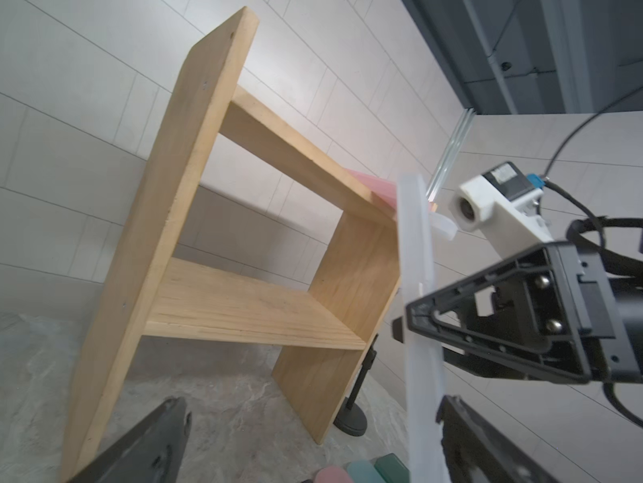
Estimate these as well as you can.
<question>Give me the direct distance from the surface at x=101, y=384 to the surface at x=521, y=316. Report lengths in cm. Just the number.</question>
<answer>35.0</answer>
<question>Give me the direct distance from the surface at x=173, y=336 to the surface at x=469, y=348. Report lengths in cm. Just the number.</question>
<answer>25.6</answer>
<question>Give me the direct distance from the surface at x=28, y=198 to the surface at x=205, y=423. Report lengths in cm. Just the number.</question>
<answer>45.2</answer>
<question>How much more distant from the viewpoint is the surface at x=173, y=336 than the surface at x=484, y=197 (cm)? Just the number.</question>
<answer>3.8</answer>
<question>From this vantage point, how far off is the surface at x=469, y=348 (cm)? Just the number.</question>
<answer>15.9</answer>
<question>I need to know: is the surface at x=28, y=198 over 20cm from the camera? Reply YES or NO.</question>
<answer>YES</answer>
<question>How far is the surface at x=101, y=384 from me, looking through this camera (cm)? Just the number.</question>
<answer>24.7</answer>
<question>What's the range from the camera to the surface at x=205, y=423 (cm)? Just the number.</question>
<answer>42.0</answer>
